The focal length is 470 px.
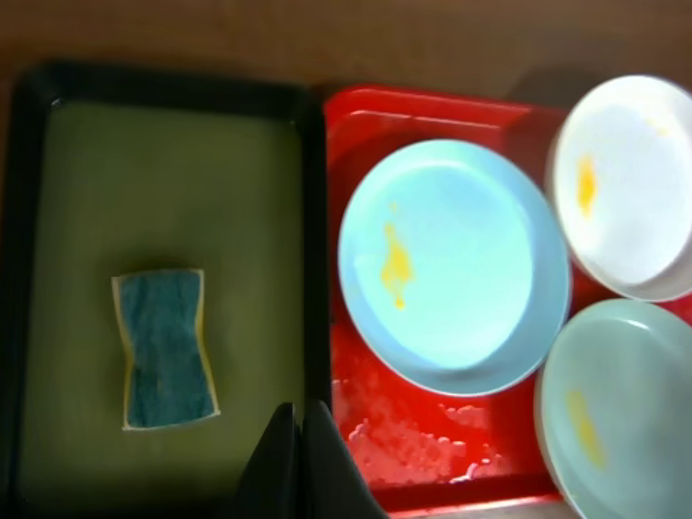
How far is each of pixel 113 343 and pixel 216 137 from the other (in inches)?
6.09

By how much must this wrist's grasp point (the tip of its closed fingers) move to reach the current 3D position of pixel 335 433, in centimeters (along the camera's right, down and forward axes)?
(0.7, -0.5, -1.7)

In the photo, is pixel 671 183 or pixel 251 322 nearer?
pixel 251 322

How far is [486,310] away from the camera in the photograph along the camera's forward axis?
0.370m

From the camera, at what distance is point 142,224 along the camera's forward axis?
297 mm

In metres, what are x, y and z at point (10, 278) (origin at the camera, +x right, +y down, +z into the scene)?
(-0.188, 0.011, 0.246)

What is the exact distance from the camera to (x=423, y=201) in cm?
36.7

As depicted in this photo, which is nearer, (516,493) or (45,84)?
(45,84)

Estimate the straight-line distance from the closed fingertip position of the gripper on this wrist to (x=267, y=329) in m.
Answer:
0.222

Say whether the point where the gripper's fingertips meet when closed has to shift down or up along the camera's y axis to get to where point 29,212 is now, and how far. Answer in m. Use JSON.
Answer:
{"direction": "up", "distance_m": 0.063}

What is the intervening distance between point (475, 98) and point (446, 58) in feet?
0.164

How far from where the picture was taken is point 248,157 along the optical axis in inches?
12.91

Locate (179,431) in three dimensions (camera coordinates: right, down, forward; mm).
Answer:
(-105, 108, 285)

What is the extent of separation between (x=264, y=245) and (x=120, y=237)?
94mm

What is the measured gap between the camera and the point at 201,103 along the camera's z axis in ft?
1.035

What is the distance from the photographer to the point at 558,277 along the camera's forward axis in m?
0.377

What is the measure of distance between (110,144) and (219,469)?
0.223 meters

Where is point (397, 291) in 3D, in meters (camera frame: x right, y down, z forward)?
(0.037, 0.024, 0.349)

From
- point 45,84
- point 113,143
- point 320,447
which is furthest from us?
point 113,143

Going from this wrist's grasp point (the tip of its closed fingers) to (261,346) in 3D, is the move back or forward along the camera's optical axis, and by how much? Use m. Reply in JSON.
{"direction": "forward", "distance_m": 0.215}

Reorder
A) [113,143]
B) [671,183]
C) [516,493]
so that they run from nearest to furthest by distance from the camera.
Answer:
[113,143] → [516,493] → [671,183]

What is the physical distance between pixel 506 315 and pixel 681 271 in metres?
0.176

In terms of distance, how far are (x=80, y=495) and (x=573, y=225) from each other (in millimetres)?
405

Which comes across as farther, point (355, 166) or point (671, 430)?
point (671, 430)

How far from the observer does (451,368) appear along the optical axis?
0.352 m

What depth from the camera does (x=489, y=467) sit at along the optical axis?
13.87 inches

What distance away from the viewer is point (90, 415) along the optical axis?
269 mm
